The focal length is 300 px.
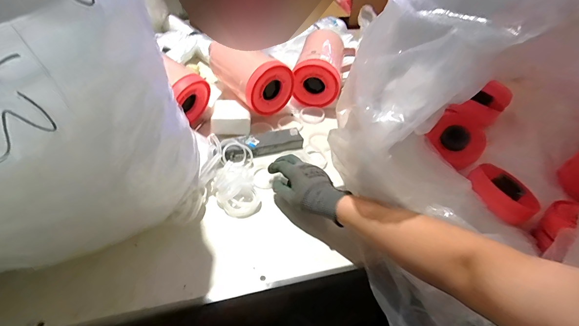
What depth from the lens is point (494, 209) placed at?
1.945 ft

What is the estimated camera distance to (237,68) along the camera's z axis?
762 millimetres

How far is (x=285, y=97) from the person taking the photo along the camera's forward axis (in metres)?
0.766

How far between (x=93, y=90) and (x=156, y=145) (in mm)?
123

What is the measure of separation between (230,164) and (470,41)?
0.443m

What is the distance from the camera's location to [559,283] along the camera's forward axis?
0.820 ft

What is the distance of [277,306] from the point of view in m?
0.857

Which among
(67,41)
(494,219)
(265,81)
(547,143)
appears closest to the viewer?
(67,41)

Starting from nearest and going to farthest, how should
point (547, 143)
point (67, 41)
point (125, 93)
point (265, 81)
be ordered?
point (67, 41) → point (125, 93) → point (265, 81) → point (547, 143)

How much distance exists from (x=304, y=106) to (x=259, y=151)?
0.228m

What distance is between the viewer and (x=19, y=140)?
0.266 metres

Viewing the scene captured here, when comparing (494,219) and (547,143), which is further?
(547,143)

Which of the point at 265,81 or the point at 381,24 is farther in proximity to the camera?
the point at 265,81

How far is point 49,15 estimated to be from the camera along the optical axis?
0.236m

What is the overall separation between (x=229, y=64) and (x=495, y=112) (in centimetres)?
73.9

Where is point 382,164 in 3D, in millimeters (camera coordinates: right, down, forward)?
(138, 2, 444)

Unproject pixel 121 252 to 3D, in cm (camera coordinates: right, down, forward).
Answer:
(-29.1, 15.5, 52.1)

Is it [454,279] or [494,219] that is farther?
[494,219]

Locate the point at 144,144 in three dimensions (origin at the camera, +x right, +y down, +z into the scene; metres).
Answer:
(-0.184, -0.024, 0.381)

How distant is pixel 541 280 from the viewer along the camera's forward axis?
26.5 centimetres

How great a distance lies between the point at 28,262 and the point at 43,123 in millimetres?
280

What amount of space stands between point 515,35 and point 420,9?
0.118m

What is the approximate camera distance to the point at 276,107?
76.6 centimetres
